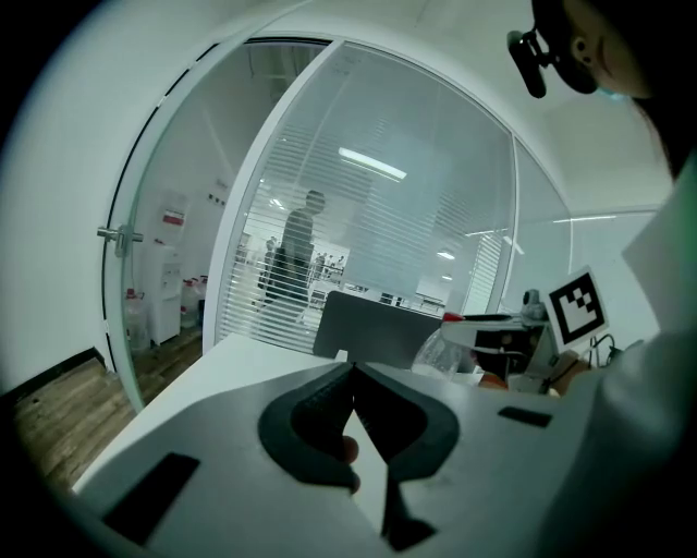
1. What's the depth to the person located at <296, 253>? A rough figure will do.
Depth: 56cm.
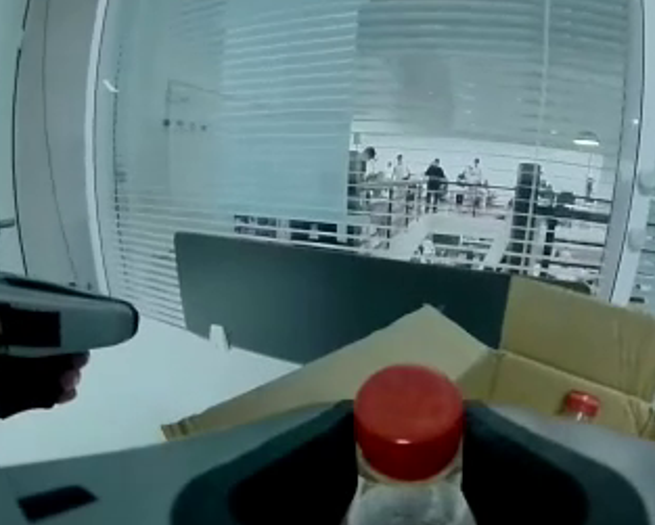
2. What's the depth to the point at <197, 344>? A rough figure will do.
Depth: 72cm.
